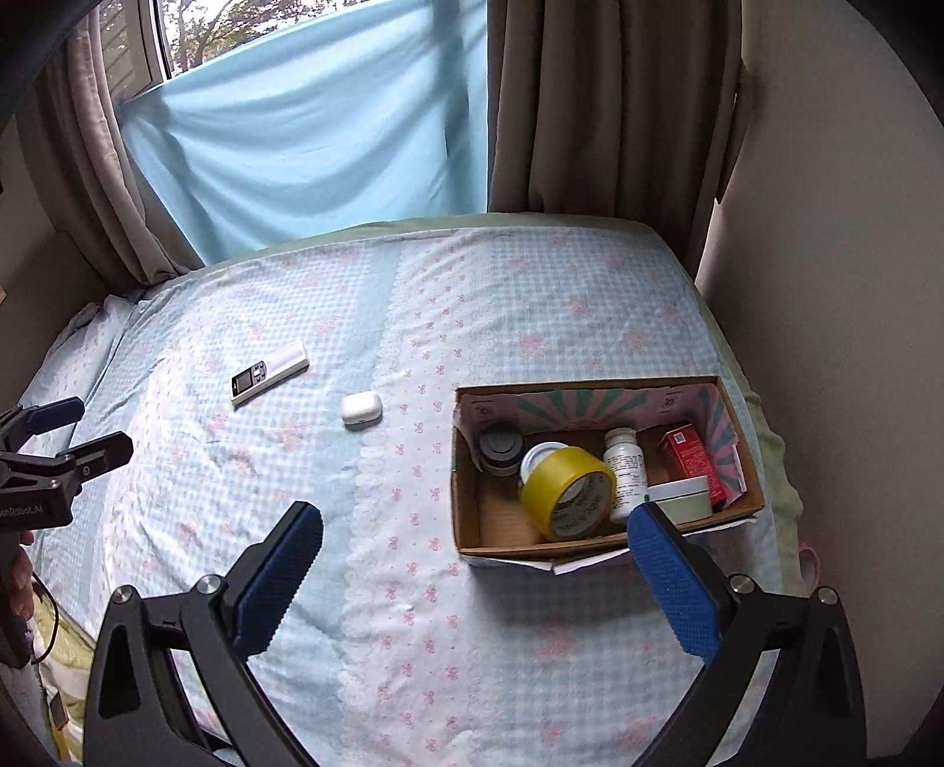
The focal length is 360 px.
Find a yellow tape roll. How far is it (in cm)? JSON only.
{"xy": [561, 520], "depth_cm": 35.2}
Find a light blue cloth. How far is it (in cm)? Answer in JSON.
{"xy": [346, 118], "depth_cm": 71.0}
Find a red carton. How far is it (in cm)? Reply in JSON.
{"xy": [683, 448], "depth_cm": 37.4}
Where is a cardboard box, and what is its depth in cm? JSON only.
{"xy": [493, 531], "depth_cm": 38.9}
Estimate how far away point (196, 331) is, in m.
0.643
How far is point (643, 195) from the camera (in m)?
0.734
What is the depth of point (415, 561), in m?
0.382
